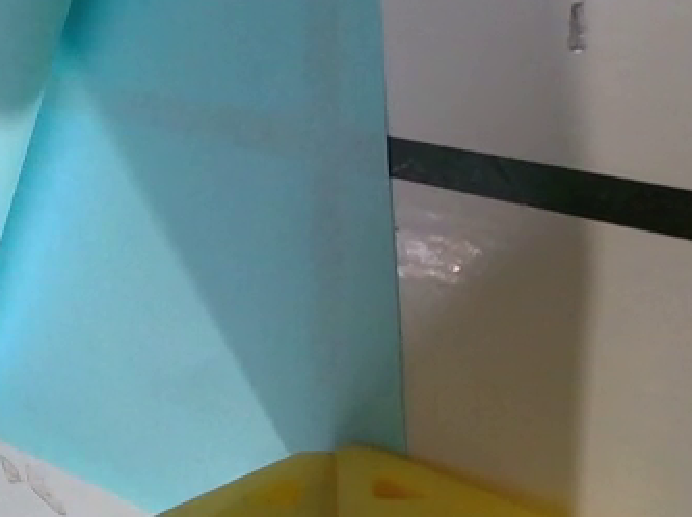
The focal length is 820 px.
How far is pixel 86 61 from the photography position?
0.099m

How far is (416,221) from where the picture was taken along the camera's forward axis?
79mm

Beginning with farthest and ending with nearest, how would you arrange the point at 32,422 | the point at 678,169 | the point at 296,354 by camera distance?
1. the point at 32,422
2. the point at 296,354
3. the point at 678,169

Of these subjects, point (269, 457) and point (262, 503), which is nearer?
point (262, 503)

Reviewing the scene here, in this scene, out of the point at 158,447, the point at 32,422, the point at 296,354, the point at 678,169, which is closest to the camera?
the point at 678,169

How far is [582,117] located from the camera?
0.215 feet

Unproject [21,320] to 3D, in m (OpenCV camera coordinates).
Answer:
(-0.052, 0.010, 0.130)

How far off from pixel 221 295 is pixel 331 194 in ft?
0.076

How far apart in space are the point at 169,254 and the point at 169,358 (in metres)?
0.016

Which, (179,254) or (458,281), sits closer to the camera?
(458,281)

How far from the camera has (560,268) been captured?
0.071 meters

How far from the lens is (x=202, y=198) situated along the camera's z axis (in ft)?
0.312

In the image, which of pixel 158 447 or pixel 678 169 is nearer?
pixel 678 169

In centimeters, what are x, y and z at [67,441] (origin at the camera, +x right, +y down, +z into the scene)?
(-4.5, 2.9, 13.4)

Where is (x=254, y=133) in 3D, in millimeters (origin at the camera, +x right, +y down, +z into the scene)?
(-10, -13, 87)

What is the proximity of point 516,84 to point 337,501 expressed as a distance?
0.042 meters

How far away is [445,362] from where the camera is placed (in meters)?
0.082

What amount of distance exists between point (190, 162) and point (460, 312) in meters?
0.036

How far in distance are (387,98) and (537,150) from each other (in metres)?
0.015

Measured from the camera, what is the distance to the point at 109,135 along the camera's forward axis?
101 millimetres

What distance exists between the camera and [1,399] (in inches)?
5.64

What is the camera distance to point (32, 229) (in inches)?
4.69
